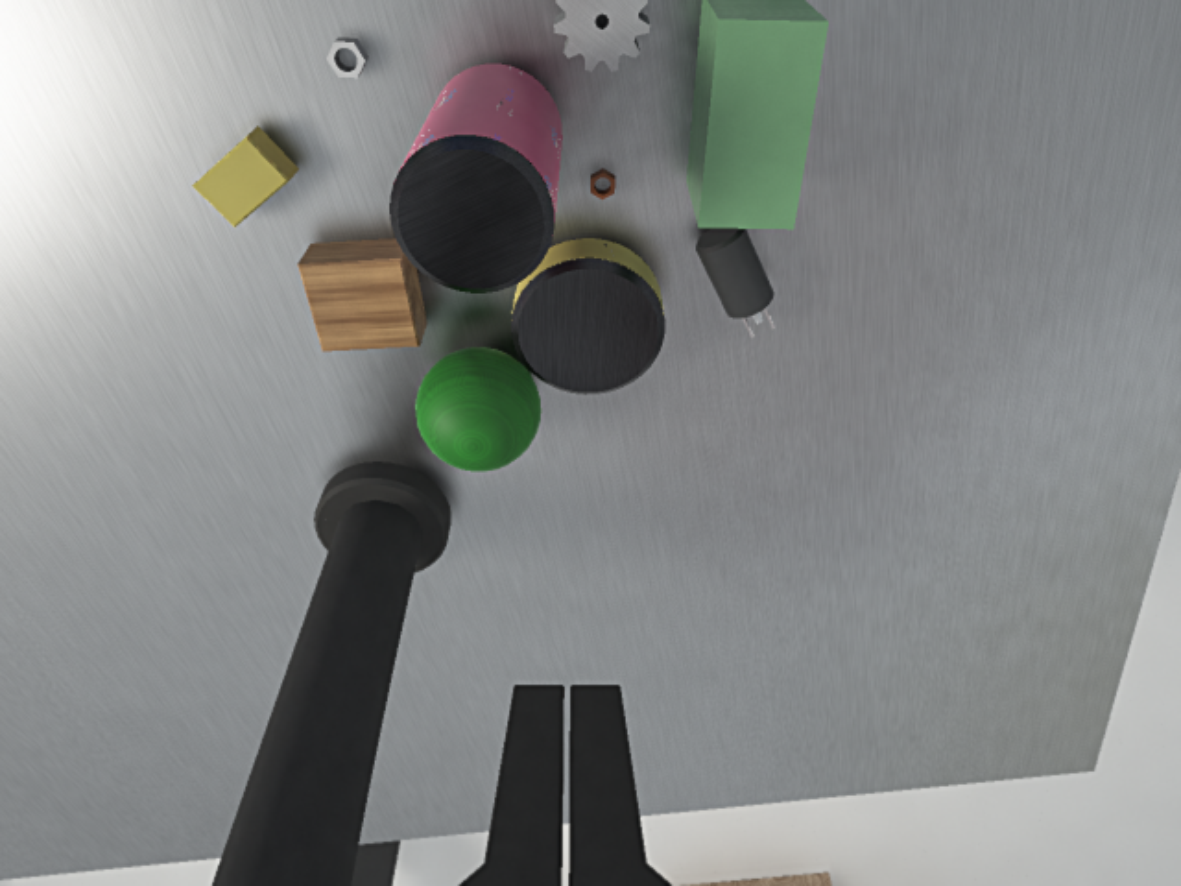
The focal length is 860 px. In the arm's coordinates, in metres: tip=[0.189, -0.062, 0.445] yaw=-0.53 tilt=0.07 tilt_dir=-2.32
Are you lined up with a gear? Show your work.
Gear: at (602, 32)
Spot straight below the gripper: (584, 88)
Gap right in the image ≈ 0.008 m
Gap up in the image ≈ 0.029 m
Image right, in the arm's axes = (cos(yaw), sin(yaw)) = (cos(-0.53), sin(-0.53)) = (0.863, -0.506)
Image up, in the arm's axes = (-sin(yaw), cos(yaw)) = (0.506, 0.863)
Move = gap right · image right + gap up · image up = 0.008 · (0.863, -0.506) + 0.029 · (0.506, 0.863) = (0.022, 0.021) m
Goal = tip + move = (0.189, -0.062) + (0.022, 0.021) = (0.211, -0.041) m
Length of the move = √(0.022² + 0.021²) = 0.030 m
Lined up (within 0.02 m)? 0.030 ≥ 0.02, so no
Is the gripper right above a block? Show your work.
Block: at (753, 111)
Spot straight below the gripper: (584, 88)
Gap right in the image ≈ 0.074 m
Gap up in the image ≈ 0.008 m (measured parallel to the ground, though from here the point appears below the landing spot)
Image right, in the arm's axes = (cos(yaw), sin(yaw)) = (cos(-0.53), sin(-0.53)) = (0.863, -0.506)
Image up, in the arm's axes = (-sin(yaw), cos(yaw)) = (0.506, 0.863)
Move = gap right · image right + gap up · image up = 0.074 · (0.863, -0.506) + 0.008 · (0.506, 0.863) = (0.068, -0.031) m
Goal = tip + move = (0.189, -0.062) + (0.068, -0.031) = (0.257, -0.093) m
Length of the move = √(0.068² + (-0.031)²) = 0.075 m
Lined up (within 0.02 m)? 0.075 ≥ 0.02, so no
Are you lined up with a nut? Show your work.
Nut: at (598, 176)
Spot straight below the gripper: (584, 88)
Gap right in the image ≈ 0.010 m
Gap up in the image ≈ -0.042 m
Image right, in the arm's axes = (cos(yaw), sin(yaw)) = (cos(-0.53), sin(-0.53)) = (0.863, -0.506)
Image up, in the arm's axes = (-sin(yaw), cos(yaw)) = (0.506, 0.863)
Move = gap right · image right + gap up · image up = 0.010 · (0.863, -0.506) + (-0.042) · (0.506, 0.863) = (-0.013, -0.041) m
Goal = tip + move = (0.189, -0.062) + (-0.013, -0.041) = (0.176, -0.103) m
Length of the move = √((-0.013)² + (-0.041)²) = 0.043 m
Lined up (within 0.02 m)? 0.043 ≥ 0.02, so no
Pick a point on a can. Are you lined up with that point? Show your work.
Can: at (480, 181)
Spot straight below the gripper: (584, 88)
Gap right in the image ≈ -0.039 m
Gap up in the image ≈ -0.005 m
Image right, in the arm's axes = (cos(yaw), sin(yaw)) = (cos(-0.53), sin(-0.53)) = (0.863, -0.506)
Image up, in the arm's axes = (-sin(yaw), cos(yaw)) = (0.506, 0.863)
Move = gap right · image right + gap up · image up = -0.039 · (0.863, -0.506) + (-0.005) · (0.506, 0.863) = (-0.036, 0.015) m
Goal = tip + move = (0.189, -0.062) + (-0.036, 0.015) = (0.153, -0.047) m
Length of the move = √((-0.036)² + 0.015²) = 0.039 m
Lined up (within 0.02 m)? 0.039 ≥ 0.02, so no
